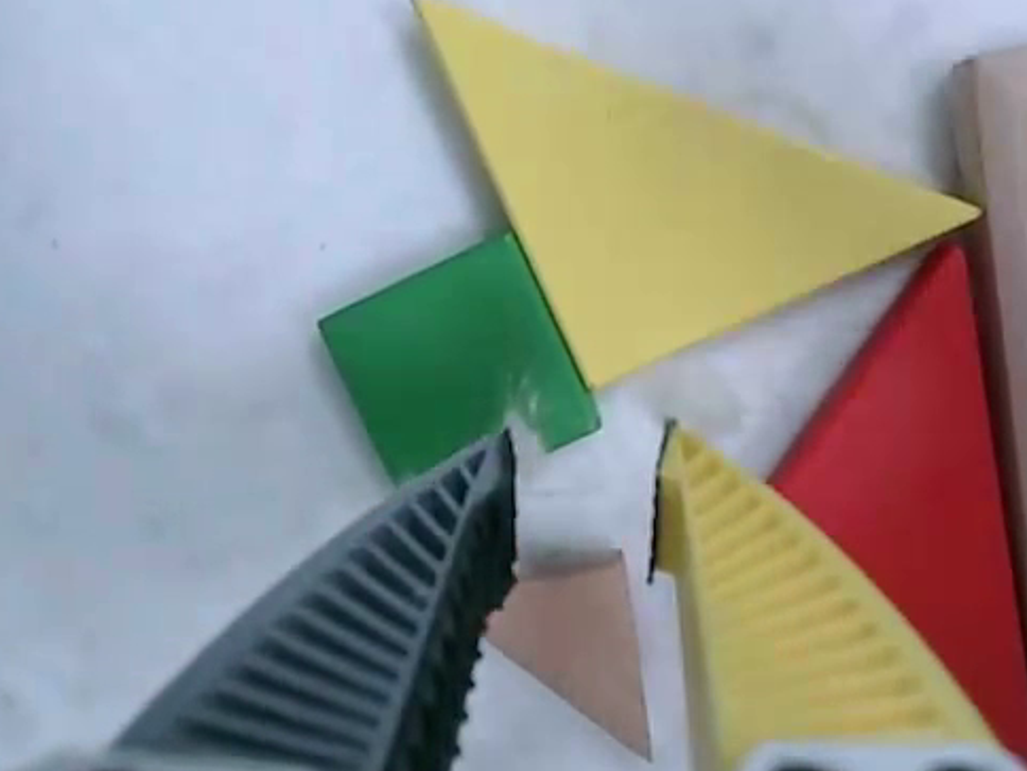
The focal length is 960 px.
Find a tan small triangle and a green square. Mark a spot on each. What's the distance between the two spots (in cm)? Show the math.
Tan small triangle: at (582, 640), depth ≈ 16.6 cm
Green square: at (448, 357), depth ≈ 15.7 cm
Offset in the image plane ≈ 5.4 cm
Depth offset = 16.6 − 15.7 = 0.9 cm
Total distance = √(offset in the image plane² + depth offset²) = √(5.4² + 0.9²) = 5.5 cm
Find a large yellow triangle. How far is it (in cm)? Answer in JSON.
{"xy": [677, 202], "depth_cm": 15.6}
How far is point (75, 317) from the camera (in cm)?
16.7
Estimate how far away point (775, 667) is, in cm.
9.2
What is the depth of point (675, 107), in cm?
15.6
